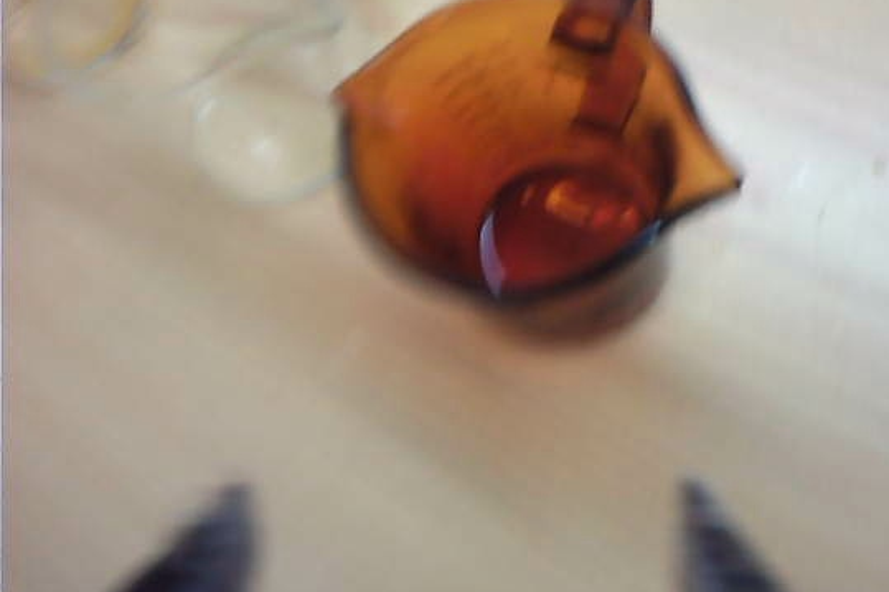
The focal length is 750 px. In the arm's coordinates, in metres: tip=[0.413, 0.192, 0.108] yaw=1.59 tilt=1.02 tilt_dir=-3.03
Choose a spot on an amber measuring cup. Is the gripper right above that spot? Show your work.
Amber measuring cup: pixel (536, 103)
Spot straight below the gripper: (544, 525)
Gap right in the image ≈ 0.004 m
Gap up in the image ≈ 0.071 m
Image right, in the arm's axes = (cos(yaw), sin(yaw)) = (cos(1.59), sin(1.59)) = (-0.019, 1.000)
Image up, in the arm's axes = (-sin(yaw), cos(yaw)) = (-1.000, -0.019)
Move = gap right × image right + gap up × image up = 0.004 × (-0.019, 1.000) + 0.071 × (-1.000, -0.019) = (-0.071, 0.003) m
Goal = tip + move = (0.413, 0.192) + (-0.071, 0.003) = (0.342, 0.195) m
Length of the move = √((-0.071)² + 0.003²) = 0.071 m
Lined up (within 0.02 m)? 0.071 ≥ 0.02, so no
